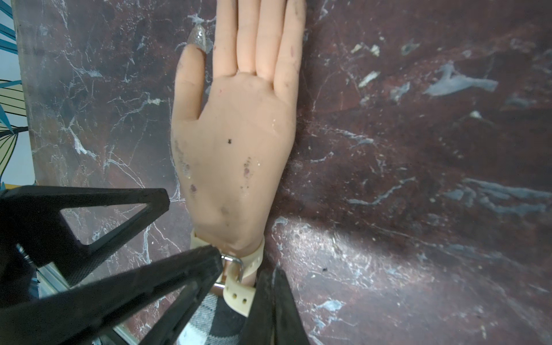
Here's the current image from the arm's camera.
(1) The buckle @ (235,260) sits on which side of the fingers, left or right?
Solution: Left
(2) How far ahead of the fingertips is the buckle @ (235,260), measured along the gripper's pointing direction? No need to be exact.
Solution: 2 cm
